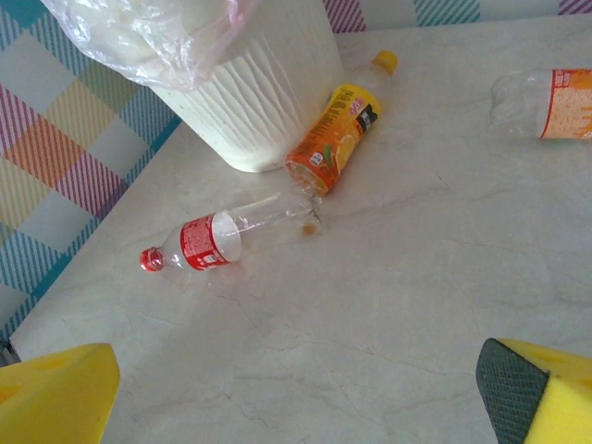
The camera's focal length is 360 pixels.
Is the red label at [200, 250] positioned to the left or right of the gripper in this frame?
Pretty sure it's left.
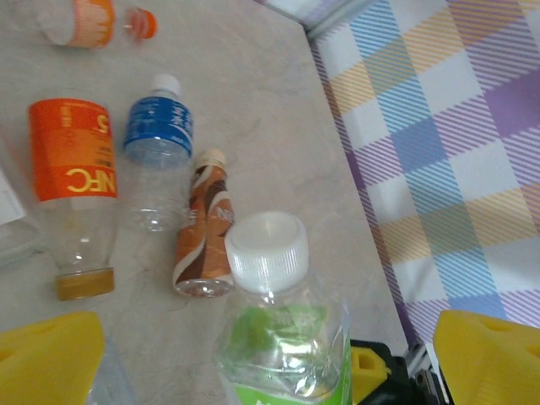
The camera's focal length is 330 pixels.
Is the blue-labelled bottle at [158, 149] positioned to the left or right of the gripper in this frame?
Pretty sure it's left.
